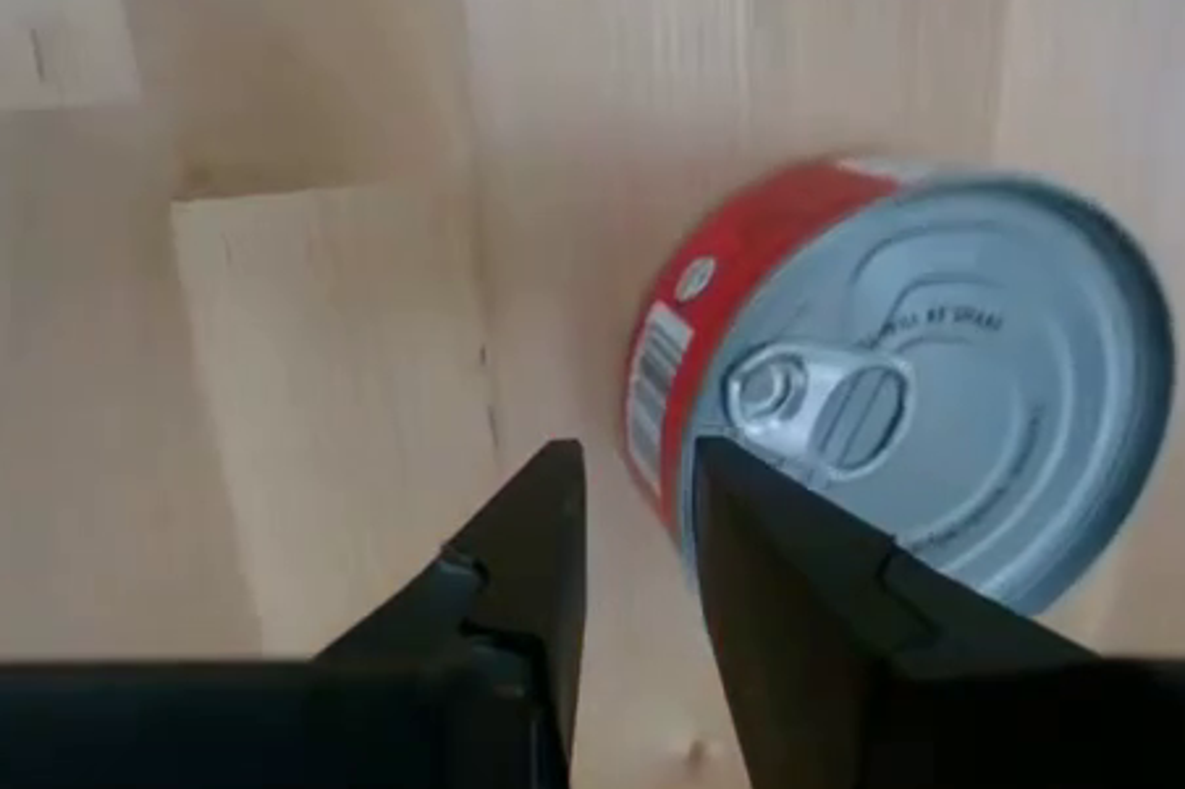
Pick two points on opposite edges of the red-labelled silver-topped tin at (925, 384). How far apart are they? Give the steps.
Physical size ≈ 8.7 cm
Edge pixels: (634, 350), (1167, 413)
Size in the image = √((1167 − 634)² + (413 − 350)²) = 537 px
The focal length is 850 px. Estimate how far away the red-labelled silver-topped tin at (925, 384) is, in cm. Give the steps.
Depth = focal length × physical size ÷ size in the image = 850 × 8.7 ÷ 537 = 13.8 cm
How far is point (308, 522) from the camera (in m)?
0.146
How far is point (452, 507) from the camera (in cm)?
15.2
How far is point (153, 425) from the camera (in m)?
0.135
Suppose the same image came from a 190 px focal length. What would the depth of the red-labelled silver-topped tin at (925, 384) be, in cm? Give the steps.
Depth = focal length × physical size ÷ size in the image = 190 × 8.7 ÷ 537 = 3.1 cm
